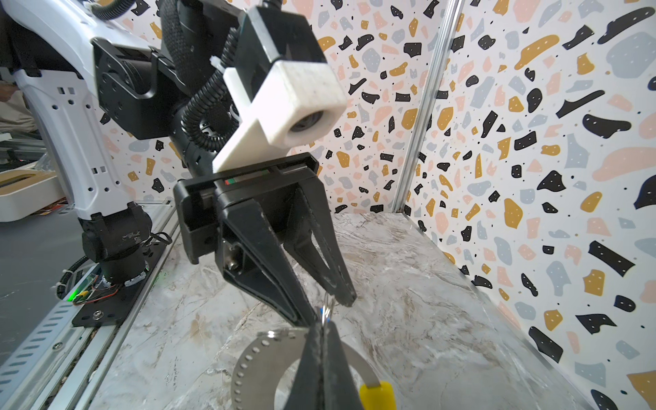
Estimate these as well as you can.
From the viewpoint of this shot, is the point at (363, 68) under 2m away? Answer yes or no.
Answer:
yes
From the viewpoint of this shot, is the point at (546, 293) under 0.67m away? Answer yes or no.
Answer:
yes
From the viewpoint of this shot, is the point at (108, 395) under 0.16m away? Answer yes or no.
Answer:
no
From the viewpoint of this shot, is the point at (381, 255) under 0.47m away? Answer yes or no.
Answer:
no
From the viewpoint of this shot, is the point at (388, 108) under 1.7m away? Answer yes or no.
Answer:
yes
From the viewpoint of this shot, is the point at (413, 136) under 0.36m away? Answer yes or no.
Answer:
no
